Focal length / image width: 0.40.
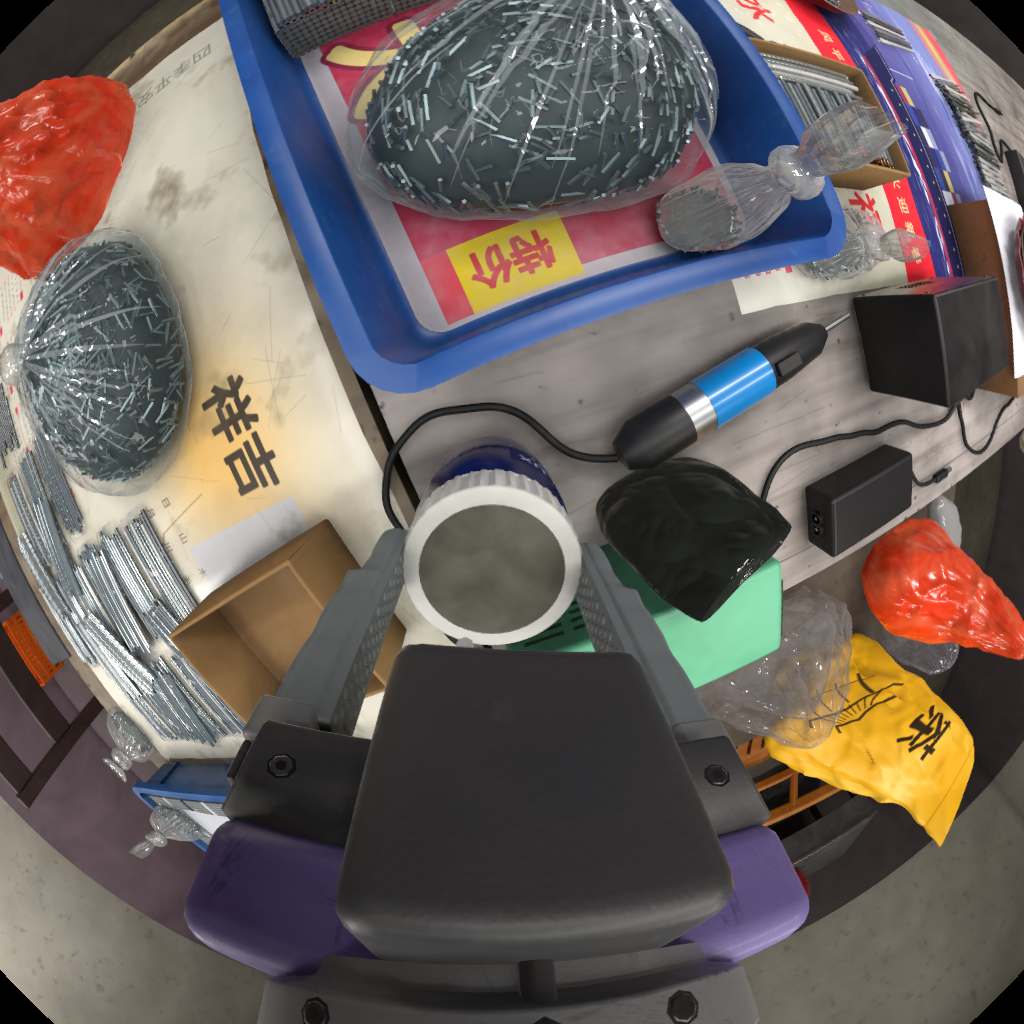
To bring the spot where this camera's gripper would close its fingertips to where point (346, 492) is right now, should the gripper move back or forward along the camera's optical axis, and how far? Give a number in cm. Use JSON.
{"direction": "forward", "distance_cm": 7.0}

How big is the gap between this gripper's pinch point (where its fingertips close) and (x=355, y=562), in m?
0.124

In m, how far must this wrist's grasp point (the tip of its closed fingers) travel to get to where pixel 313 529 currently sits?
0.127

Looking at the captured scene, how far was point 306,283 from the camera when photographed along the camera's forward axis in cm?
19.3

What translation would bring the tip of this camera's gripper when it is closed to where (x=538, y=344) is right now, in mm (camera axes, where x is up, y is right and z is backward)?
(109, 23, -47)

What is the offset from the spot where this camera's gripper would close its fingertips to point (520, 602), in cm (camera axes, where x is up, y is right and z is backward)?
(-1.7, 1.2, 1.3)

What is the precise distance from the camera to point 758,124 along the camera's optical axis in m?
0.128

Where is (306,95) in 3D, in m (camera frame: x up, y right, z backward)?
(0.257, -0.127, -0.138)

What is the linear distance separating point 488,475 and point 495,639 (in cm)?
6.5

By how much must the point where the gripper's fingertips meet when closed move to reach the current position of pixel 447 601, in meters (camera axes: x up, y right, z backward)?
(-0.016, -0.016, 0.015)

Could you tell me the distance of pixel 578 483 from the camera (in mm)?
243

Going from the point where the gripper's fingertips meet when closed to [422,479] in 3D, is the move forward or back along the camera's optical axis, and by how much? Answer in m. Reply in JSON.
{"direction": "forward", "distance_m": 0.070}

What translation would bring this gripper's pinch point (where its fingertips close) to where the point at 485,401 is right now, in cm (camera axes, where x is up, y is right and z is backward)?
(7.9, -0.6, -5.7)

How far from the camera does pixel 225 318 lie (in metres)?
0.194

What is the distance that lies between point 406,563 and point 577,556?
63 millimetres

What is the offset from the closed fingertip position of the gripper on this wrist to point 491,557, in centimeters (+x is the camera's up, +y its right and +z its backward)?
(0.1, 0.1, 2.0)

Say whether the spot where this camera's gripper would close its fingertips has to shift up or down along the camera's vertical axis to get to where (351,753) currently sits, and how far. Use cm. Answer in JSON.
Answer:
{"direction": "down", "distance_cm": 1.9}

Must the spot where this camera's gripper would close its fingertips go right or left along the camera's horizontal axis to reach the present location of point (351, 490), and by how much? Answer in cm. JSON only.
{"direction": "left", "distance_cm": 8.9}

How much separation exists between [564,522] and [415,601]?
0.064 meters

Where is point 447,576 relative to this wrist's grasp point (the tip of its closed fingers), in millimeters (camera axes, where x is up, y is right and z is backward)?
(-6, -15, 18)
